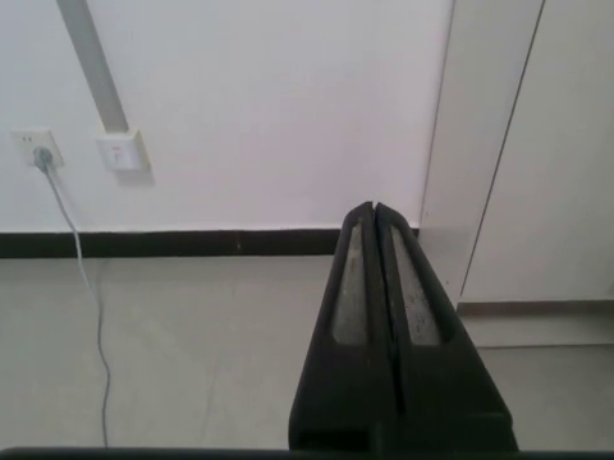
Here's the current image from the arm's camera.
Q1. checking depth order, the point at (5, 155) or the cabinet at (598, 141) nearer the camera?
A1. The cabinet at (598, 141) is in front.

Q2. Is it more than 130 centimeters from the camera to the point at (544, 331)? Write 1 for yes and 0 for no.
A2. 0

